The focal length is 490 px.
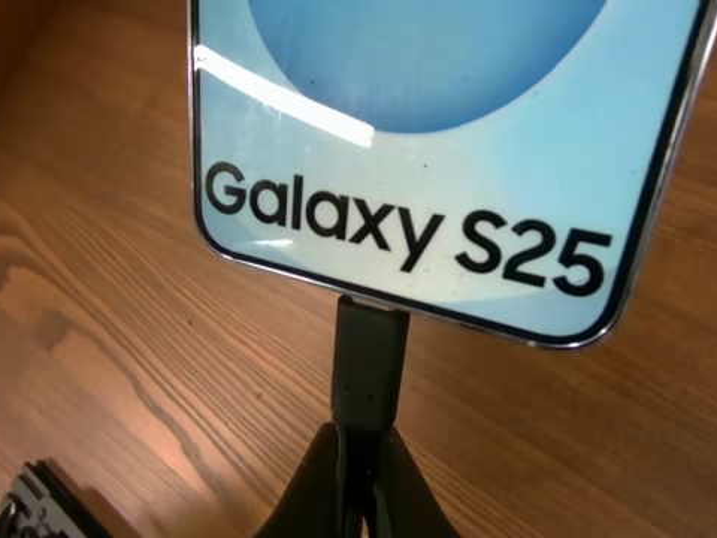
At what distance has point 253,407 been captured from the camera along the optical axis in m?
0.424

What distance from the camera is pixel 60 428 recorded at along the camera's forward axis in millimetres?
484

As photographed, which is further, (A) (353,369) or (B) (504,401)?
(B) (504,401)

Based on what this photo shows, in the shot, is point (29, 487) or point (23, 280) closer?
point (29, 487)

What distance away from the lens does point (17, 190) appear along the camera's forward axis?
0.597 m

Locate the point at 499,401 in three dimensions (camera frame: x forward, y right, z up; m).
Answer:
(0.362, 0.106, -0.099)

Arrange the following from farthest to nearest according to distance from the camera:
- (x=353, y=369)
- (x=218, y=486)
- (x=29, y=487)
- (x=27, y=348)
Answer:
1. (x=27, y=348)
2. (x=29, y=487)
3. (x=218, y=486)
4. (x=353, y=369)

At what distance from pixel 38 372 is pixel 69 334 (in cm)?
5.4

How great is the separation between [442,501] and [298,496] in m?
0.333

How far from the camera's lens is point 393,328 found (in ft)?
0.260

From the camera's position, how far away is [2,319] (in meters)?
0.550

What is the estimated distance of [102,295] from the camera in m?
0.511

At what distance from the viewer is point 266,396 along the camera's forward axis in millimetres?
422

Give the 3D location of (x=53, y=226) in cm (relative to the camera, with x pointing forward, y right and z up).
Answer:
(56.1, -35.5, 5.0)

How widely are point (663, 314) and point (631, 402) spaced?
67mm

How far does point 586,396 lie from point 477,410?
78 mm

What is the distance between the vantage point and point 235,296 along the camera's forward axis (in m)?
0.458
